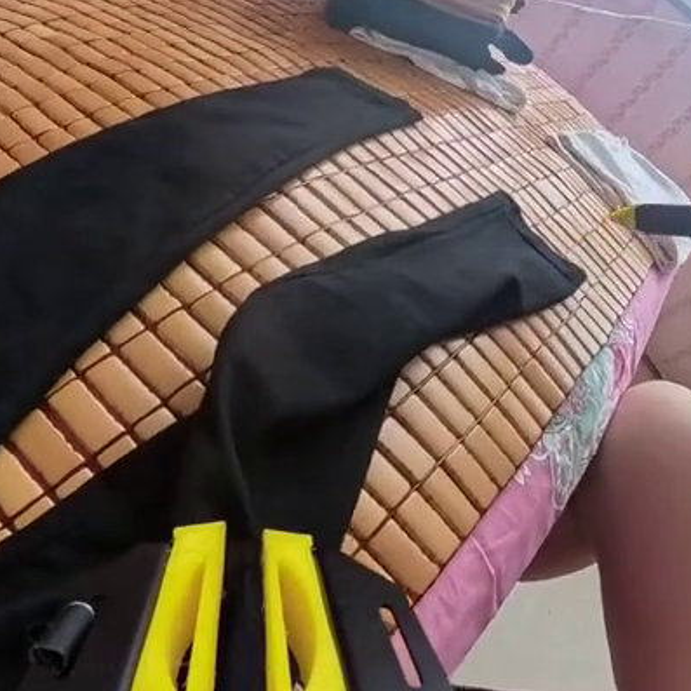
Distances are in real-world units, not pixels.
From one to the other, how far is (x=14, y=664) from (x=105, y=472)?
0.330 feet

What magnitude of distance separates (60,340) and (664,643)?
1.525 ft

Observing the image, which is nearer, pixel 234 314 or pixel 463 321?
pixel 234 314

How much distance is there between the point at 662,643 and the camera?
297 mm

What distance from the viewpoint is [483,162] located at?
560mm

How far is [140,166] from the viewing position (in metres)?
0.337

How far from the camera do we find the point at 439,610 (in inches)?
9.76

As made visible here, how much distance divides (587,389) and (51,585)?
1.422 feet

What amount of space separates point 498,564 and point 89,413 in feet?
0.867

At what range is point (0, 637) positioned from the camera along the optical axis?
143 millimetres

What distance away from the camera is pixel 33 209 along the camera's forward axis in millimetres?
285

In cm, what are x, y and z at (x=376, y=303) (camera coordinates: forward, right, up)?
(33.1, 2.1, 2.8)

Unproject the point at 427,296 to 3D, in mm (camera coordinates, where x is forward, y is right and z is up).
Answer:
(358, 58, 36)

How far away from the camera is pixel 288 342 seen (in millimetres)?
291

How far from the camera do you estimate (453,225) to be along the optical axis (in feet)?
1.450

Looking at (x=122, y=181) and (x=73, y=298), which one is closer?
(x=73, y=298)

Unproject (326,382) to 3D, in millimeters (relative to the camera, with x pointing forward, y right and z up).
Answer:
(287, -11, -21)

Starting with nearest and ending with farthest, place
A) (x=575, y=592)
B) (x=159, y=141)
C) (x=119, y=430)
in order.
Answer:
(x=119, y=430) → (x=159, y=141) → (x=575, y=592)

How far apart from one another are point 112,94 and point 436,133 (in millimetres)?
332

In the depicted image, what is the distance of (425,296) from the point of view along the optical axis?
357mm

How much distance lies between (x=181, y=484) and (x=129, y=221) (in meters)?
0.182

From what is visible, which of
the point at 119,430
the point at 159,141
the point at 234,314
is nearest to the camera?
the point at 119,430
